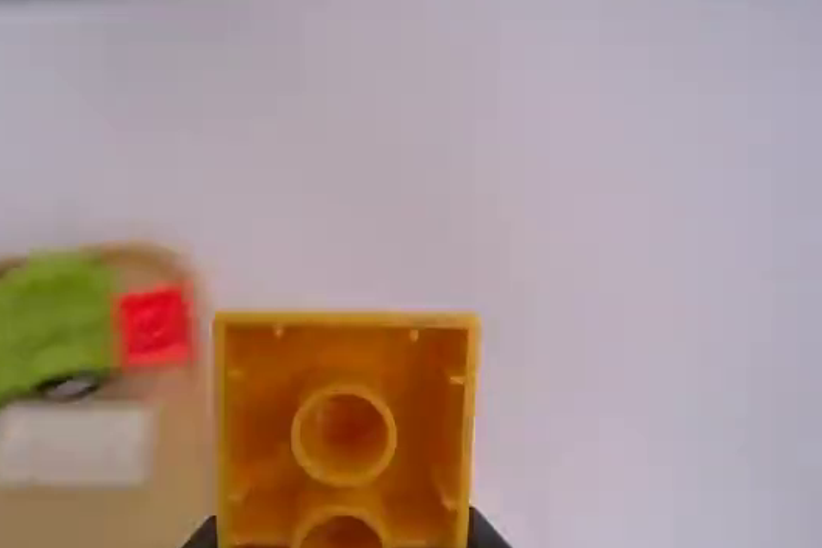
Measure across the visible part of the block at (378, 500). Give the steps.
True size ≈ 3.2 cm
Opposite edges: (219, 500), (468, 500)
Apparent size = 468 - 219 = 249 px
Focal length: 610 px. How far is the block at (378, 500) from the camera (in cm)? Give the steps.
Distance = focal length × true size / apparent size = 610 × 3.2 / 249 = 7.8 cm
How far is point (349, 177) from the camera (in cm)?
33.7
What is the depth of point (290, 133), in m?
0.343
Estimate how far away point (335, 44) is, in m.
0.367
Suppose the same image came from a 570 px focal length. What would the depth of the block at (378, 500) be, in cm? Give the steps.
Distance = focal length × true size / apparent size = 570 × 3.2 / 249 = 7.3 cm
